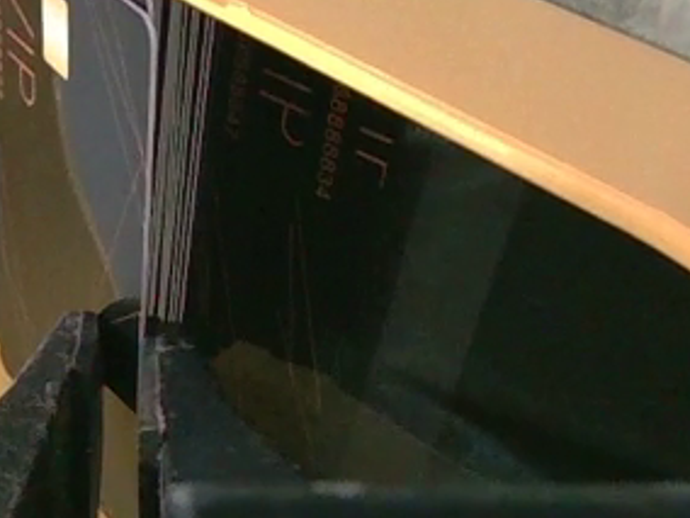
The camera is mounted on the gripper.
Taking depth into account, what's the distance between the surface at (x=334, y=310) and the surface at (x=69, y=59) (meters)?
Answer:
Estimated: 0.052m.
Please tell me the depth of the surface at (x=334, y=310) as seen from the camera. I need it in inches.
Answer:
That's 6.0in.
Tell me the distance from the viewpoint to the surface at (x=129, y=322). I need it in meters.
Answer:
It's 0.151m away.
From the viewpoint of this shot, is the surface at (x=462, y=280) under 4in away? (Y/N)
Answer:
N
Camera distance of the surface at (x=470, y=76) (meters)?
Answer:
Roughly 0.100m.
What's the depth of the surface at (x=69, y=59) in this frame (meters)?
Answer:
The depth is 0.146m.
